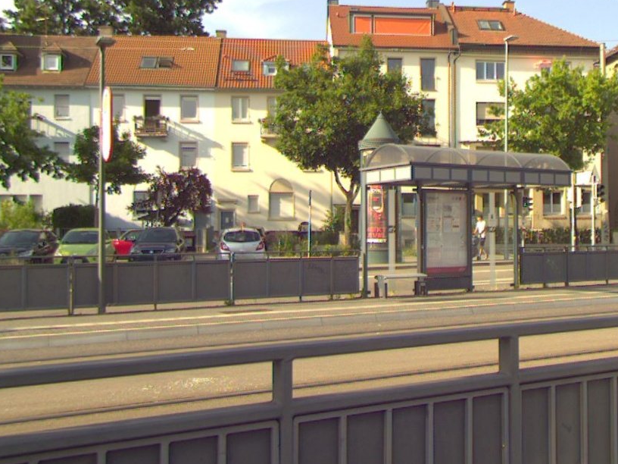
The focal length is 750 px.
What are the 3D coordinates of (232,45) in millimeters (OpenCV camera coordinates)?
(-5226, -12348, 51555)

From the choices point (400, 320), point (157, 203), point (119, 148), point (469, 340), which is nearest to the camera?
point (469, 340)

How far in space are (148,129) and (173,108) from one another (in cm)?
207

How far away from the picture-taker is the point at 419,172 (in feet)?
46.1

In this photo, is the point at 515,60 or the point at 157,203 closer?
the point at 157,203

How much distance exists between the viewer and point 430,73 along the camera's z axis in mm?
48886

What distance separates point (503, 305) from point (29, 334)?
794 cm

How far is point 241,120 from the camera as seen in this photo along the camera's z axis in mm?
48507

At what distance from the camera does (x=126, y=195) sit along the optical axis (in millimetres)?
48304

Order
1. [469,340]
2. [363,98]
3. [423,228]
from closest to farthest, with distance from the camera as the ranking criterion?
[469,340] → [423,228] → [363,98]

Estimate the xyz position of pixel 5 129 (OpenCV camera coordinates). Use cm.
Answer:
(-980, -322, 2492)

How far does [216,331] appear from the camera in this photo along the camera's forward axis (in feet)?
35.7

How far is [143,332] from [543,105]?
35.3 metres

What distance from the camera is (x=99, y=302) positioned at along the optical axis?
1299cm

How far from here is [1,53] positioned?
49.9 meters

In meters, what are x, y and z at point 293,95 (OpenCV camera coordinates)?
(-0.79, -6.94, 39.46)

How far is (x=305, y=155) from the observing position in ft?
129

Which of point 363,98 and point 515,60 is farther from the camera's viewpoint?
point 515,60

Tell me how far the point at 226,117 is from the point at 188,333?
3904cm

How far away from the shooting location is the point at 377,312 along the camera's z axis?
1227 centimetres

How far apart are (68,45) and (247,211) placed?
16.4m

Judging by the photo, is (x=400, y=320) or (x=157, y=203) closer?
(x=400, y=320)

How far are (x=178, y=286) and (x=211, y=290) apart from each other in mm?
648
